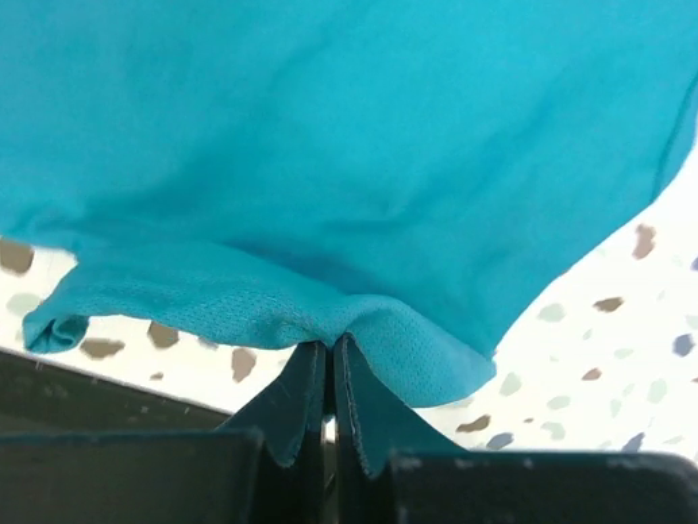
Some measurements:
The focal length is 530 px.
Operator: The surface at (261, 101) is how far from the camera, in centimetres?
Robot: 21.0
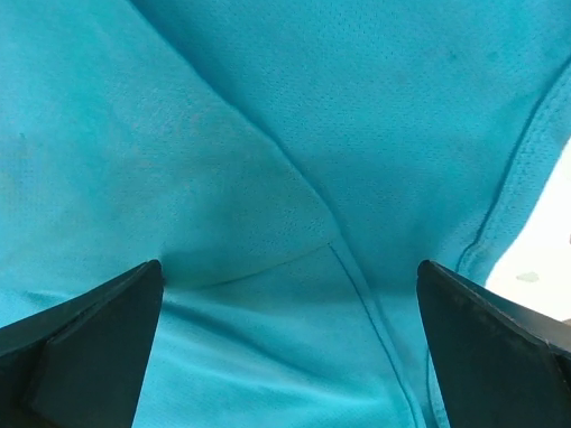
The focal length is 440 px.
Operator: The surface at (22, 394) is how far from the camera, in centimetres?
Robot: 7.3
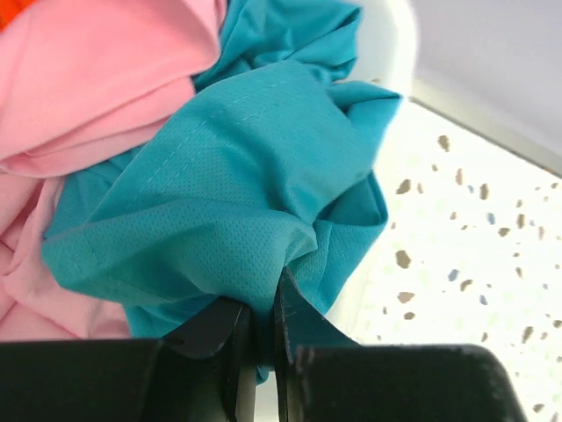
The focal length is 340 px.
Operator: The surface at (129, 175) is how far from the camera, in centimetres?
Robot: 11.3
